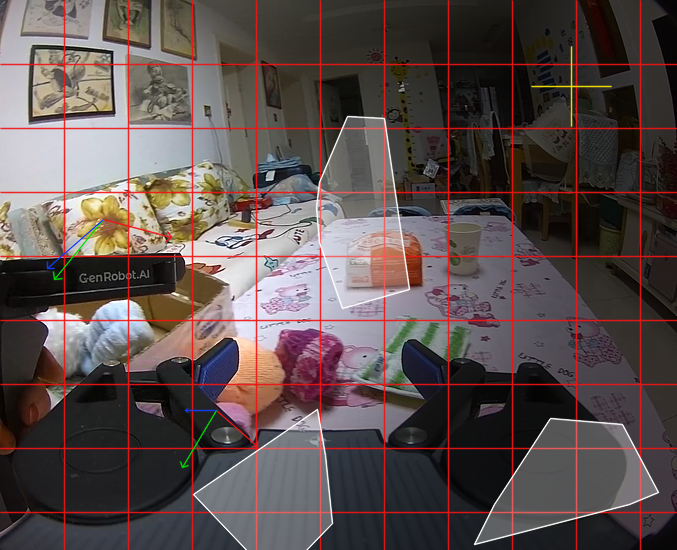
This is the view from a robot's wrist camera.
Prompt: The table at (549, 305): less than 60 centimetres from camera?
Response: Yes.

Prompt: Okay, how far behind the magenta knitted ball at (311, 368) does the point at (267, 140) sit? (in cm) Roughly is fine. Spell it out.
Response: Two hundred forty-nine centimetres.

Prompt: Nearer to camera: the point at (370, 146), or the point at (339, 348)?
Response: The point at (339, 348).

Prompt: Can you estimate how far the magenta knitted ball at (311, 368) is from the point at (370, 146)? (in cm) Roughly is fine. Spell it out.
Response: Three hundred ninety-five centimetres.

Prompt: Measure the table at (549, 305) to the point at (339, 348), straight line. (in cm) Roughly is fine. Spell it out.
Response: Twenty-nine centimetres.

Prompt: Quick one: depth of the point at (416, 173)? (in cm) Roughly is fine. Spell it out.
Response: Three hundred sixty-eight centimetres.

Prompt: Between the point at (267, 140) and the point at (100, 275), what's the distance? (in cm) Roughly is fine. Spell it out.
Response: Two hundred ninety-one centimetres.

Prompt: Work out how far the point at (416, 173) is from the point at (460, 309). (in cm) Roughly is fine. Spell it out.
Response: Three hundred seventy-one centimetres.

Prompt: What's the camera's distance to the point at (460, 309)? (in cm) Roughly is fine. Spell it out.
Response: Thirty-five centimetres.

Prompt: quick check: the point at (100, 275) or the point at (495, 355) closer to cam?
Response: The point at (100, 275).

